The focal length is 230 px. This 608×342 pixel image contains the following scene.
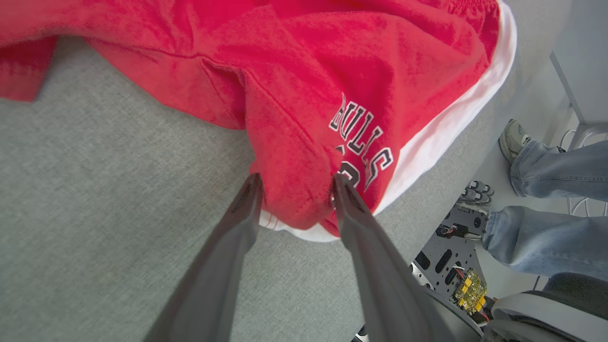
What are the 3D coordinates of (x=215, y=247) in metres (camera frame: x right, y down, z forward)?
(-0.026, 0.024, 0.068)

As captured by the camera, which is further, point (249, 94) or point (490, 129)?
point (490, 129)

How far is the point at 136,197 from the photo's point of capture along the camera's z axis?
120 mm

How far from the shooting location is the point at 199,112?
0.409 feet

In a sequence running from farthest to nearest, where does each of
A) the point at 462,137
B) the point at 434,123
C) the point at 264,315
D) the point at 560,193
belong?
the point at 560,193 > the point at 462,137 > the point at 434,123 > the point at 264,315

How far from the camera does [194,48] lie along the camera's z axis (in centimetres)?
11.2

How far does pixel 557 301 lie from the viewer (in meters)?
0.22

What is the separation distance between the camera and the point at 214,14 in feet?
0.38

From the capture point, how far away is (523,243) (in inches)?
23.87

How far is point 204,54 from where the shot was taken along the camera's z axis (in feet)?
0.37

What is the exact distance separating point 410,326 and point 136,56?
15.0cm

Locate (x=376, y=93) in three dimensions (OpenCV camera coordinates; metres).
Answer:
(0.043, -0.042, 0.137)

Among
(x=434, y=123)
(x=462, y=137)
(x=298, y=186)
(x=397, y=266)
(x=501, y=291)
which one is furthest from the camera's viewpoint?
(x=501, y=291)

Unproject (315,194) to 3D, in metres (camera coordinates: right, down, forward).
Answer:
(0.006, 0.015, 0.113)

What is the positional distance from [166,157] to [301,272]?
10.8 cm

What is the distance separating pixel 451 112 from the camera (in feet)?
0.56

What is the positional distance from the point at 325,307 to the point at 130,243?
0.13 meters

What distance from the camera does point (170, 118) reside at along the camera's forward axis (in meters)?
0.12

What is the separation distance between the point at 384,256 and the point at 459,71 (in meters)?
0.16

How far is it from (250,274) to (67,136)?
121mm

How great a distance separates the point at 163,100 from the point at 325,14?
3.94 inches

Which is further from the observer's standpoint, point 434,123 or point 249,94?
point 434,123
